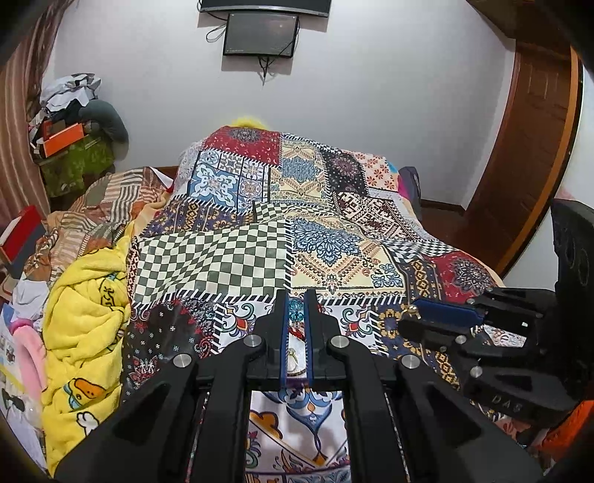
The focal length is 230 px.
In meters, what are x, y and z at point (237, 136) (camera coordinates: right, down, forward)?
(-0.189, -0.322, 0.650)

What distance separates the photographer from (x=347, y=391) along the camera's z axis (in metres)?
0.060

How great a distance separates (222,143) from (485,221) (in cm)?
209.8

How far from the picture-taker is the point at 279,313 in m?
0.097

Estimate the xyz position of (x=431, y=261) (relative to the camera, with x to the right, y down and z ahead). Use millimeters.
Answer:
(252, 41, 375)

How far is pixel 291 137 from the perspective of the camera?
0.748 meters

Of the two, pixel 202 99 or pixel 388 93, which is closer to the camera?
pixel 202 99

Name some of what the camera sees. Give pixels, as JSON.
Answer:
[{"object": "blue-beaded red thread bracelet", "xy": [296, 310]}]

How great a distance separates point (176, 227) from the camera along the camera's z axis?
0.435 m

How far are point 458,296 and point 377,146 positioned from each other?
4.634ft

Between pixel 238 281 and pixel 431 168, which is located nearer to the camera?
pixel 238 281

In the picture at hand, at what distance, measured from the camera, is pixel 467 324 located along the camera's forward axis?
12.2 centimetres

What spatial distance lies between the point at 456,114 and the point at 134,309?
83.17 inches

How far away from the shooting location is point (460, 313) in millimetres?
126

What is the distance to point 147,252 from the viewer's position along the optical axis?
0.311 m

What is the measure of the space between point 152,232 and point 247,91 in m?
1.127

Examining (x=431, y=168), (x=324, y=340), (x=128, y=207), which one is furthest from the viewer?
(x=431, y=168)

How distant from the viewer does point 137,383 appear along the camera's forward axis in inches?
8.24
